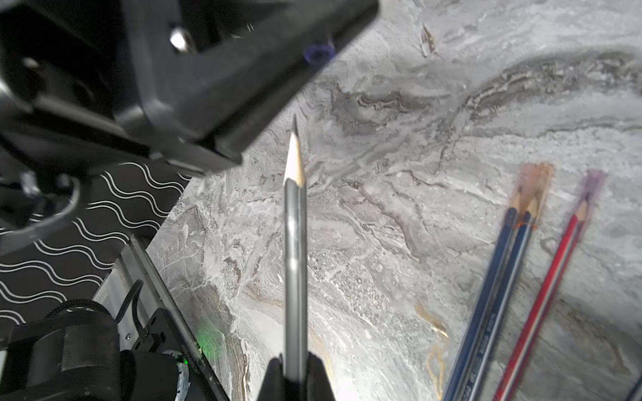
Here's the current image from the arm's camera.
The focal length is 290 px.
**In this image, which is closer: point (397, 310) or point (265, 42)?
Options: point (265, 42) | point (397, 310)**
point (265, 42)

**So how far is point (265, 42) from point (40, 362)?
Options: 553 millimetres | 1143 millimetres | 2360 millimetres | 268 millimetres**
268 millimetres

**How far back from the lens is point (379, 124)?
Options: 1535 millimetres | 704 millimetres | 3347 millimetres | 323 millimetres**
323 millimetres

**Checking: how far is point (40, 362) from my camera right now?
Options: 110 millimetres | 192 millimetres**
192 millimetres

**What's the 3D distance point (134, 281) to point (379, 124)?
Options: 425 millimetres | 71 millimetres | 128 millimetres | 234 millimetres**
425 millimetres

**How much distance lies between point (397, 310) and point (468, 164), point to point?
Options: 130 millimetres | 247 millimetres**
130 millimetres

